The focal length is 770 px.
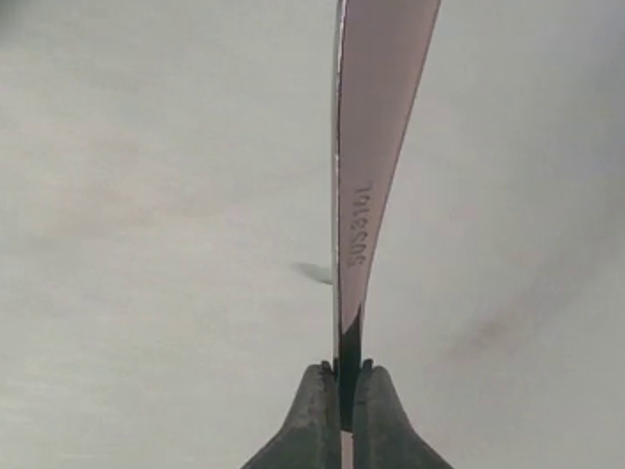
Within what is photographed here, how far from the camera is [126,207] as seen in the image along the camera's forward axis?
224mm

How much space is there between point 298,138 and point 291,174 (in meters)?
0.010

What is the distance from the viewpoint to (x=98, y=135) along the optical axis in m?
0.219

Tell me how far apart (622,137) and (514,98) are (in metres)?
0.028

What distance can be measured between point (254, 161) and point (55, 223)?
6.6cm

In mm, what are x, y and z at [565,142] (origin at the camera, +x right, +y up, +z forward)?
(63, 23, 188)

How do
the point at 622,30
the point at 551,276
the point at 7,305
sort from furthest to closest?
the point at 7,305 → the point at 551,276 → the point at 622,30

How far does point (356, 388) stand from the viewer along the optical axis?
0.124 meters

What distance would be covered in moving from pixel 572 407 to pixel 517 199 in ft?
0.212

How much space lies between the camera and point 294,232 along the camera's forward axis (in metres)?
0.214

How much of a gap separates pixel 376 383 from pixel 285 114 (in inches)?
3.80

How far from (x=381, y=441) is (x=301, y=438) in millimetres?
11

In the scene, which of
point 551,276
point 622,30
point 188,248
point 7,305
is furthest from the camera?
point 7,305

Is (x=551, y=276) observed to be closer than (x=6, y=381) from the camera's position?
Yes

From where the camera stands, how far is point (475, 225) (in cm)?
20.1

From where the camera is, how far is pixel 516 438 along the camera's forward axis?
0.219 m

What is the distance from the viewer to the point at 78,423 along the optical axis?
0.847ft

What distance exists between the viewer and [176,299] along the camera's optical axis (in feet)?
0.759

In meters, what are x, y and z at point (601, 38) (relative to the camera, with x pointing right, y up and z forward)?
(0.068, 0.046, 0.178)

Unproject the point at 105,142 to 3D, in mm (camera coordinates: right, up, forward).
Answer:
(-57, 25, 219)

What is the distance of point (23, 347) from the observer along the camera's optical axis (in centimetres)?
25.2

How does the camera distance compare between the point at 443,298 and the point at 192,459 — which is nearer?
the point at 443,298

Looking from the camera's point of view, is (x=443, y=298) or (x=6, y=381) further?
(x=6, y=381)
